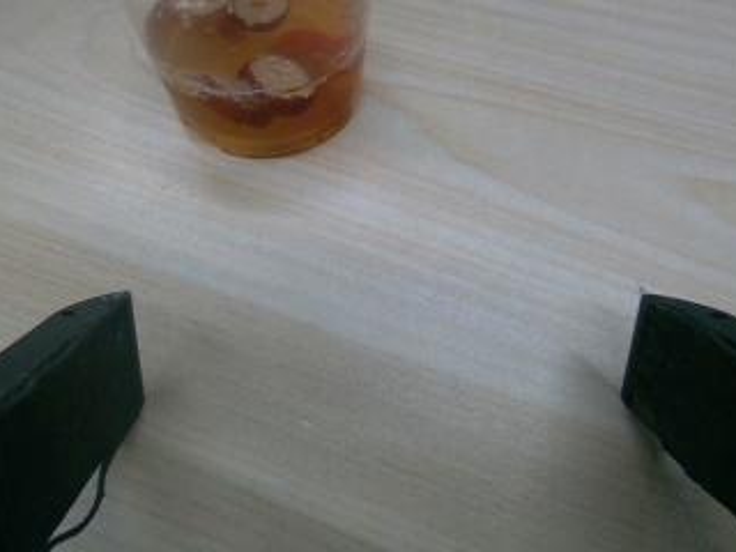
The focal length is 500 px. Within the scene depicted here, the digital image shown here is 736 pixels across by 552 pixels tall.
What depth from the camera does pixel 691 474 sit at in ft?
0.246

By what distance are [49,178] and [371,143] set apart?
0.079 metres

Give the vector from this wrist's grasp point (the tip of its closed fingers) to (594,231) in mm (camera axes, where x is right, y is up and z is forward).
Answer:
(50, 17, 5)

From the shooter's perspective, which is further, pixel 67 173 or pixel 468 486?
pixel 67 173

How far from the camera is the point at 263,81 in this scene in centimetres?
10.4

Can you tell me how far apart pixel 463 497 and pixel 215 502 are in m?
0.044

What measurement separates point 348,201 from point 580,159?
5.9cm

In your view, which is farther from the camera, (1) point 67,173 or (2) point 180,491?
(1) point 67,173

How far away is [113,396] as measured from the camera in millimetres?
72

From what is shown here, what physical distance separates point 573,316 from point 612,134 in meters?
0.054

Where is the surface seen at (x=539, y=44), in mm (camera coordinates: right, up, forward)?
(49, 66, 146)

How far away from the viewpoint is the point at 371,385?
0.098 metres

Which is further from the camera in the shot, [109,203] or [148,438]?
[109,203]

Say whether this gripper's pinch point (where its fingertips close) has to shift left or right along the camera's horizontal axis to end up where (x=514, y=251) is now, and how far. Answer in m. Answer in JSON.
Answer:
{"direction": "right", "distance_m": 0.031}

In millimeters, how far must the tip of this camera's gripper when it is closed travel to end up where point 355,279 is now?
8

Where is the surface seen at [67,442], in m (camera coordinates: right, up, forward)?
(-0.039, -0.022, 0.062)

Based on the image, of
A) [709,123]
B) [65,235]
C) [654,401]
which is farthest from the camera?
[709,123]

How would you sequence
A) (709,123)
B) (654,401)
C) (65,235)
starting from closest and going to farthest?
1. (654,401)
2. (65,235)
3. (709,123)

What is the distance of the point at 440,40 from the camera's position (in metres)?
0.145

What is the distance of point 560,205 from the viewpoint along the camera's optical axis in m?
0.120

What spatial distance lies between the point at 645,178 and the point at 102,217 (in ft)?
0.426

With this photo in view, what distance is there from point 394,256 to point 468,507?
52 millimetres

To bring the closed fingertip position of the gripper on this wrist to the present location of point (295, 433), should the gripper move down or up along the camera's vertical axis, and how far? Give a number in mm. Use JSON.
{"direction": "down", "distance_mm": 23}

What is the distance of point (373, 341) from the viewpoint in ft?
0.335

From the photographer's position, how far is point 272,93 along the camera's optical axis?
0.345 feet

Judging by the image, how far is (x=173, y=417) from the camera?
3.65 inches

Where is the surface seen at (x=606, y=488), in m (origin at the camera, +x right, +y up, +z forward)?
(0.042, -0.038, 0.092)
